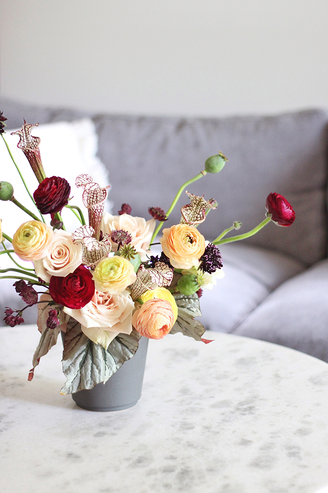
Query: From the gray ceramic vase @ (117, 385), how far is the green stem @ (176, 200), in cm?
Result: ~28 centimetres.
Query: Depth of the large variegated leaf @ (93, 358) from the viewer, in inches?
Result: ~40 inches.
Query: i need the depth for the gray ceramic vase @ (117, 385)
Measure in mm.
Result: ~1083 millimetres.
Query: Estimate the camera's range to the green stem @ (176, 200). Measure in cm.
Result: ~109 centimetres.
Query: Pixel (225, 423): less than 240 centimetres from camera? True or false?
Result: True.
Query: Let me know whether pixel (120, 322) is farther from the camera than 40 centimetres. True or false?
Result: True.
